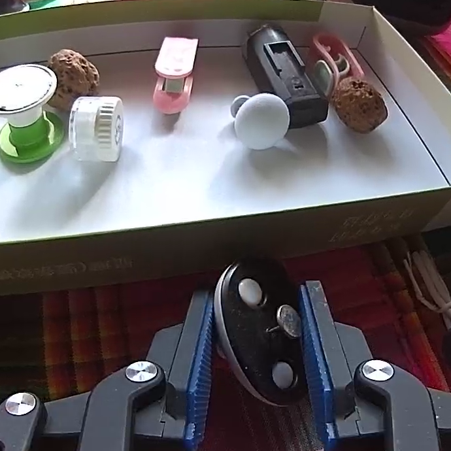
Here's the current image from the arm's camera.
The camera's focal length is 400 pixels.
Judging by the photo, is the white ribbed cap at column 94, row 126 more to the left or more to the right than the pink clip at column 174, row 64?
Left.

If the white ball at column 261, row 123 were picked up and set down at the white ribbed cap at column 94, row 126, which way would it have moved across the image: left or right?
Left.

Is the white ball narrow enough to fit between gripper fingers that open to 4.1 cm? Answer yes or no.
Yes.

